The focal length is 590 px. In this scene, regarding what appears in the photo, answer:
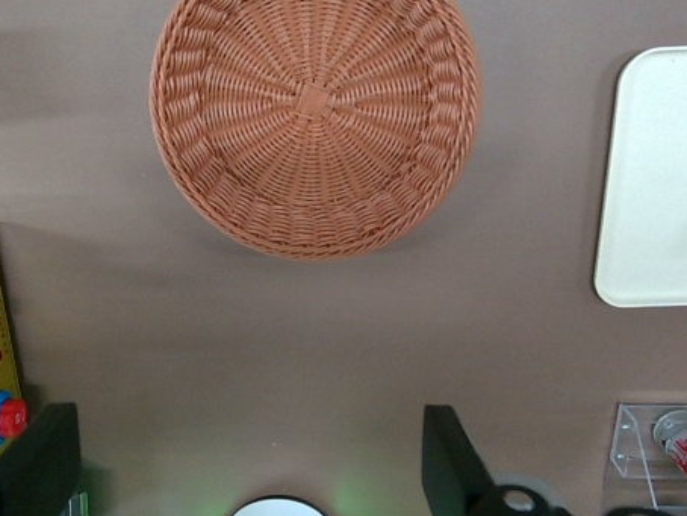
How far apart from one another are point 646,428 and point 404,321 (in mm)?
312

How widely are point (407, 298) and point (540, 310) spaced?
0.145 meters

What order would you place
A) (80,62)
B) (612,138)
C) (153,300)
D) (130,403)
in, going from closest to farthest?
(80,62) < (612,138) < (153,300) < (130,403)

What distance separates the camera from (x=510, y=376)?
68.8 cm

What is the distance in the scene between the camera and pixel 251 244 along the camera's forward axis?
0.561 m

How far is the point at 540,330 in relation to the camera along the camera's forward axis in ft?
2.188

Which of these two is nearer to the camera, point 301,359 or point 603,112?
point 603,112

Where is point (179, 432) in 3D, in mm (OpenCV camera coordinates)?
(-200, 210, 709)

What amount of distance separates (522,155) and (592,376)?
27.4 cm

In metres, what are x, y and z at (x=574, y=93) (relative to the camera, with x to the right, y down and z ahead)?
(0.220, -0.159, 0.570)

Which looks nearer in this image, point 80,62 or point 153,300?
point 80,62

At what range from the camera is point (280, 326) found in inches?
25.89

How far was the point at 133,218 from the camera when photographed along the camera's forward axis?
23.86 inches

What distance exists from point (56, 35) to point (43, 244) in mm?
221

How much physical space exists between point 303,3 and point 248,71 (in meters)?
0.079

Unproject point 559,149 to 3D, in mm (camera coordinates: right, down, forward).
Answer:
(212, -108, 590)

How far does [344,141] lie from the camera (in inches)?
22.27

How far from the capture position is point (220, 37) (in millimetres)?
526

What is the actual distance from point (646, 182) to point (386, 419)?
38.1 cm

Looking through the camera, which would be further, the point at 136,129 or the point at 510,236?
the point at 510,236

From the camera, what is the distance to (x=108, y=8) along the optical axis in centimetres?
52.7

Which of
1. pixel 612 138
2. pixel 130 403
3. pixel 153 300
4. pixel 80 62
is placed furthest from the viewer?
pixel 130 403

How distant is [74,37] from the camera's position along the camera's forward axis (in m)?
0.536
